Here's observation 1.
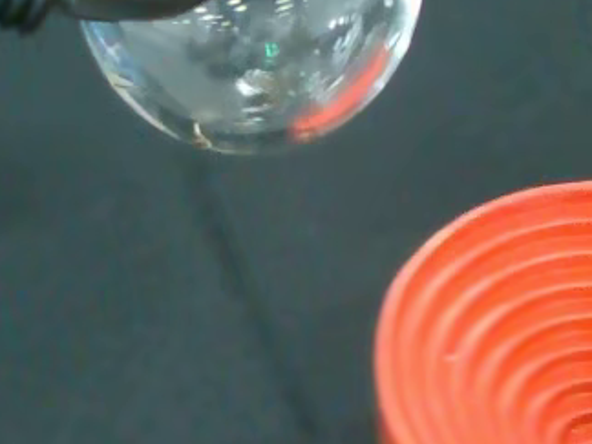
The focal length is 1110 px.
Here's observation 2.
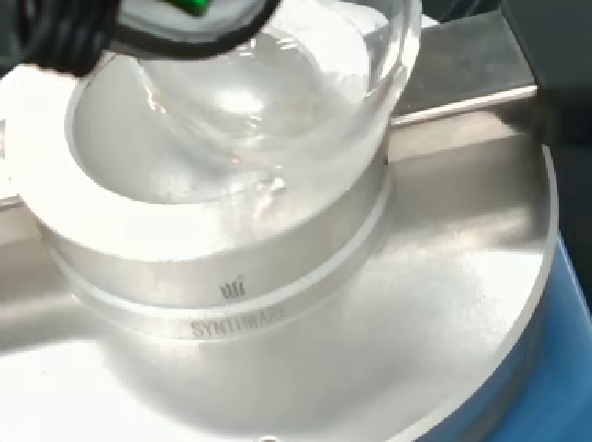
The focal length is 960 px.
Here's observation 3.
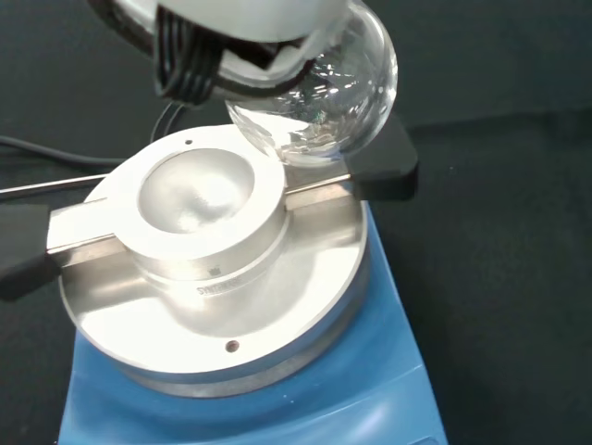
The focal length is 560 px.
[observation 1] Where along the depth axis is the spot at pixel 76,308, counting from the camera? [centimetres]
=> 32.6
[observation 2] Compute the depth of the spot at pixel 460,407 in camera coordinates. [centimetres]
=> 17.5
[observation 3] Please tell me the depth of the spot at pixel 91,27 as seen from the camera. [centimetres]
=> 55.5
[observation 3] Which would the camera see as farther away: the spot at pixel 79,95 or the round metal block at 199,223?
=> spot at pixel 79,95
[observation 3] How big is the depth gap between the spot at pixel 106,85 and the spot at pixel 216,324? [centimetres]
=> 26.1
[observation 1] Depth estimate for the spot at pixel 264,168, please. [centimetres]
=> 34.9
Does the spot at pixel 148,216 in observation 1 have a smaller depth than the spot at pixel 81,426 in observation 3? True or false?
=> false
